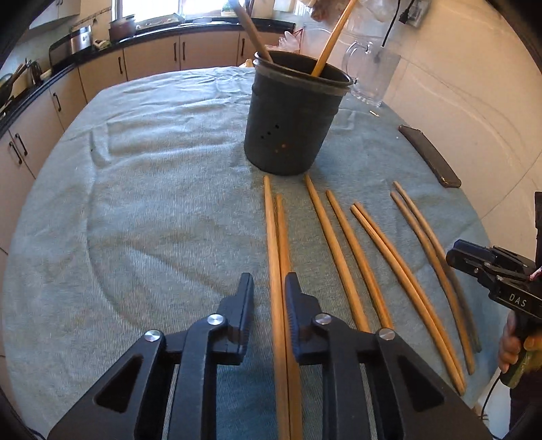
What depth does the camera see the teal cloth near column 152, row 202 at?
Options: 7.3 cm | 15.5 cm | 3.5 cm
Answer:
15.5 cm
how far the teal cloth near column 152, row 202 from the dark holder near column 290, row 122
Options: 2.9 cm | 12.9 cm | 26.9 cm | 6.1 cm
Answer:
12.9 cm
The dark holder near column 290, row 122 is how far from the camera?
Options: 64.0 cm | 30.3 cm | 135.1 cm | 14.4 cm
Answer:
14.4 cm
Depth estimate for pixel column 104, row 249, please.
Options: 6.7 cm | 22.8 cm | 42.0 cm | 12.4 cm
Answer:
12.4 cm
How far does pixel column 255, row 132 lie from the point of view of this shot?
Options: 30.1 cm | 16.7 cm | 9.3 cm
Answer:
16.7 cm
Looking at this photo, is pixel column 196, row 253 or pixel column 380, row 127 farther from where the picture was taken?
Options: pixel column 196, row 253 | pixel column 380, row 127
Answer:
pixel column 380, row 127
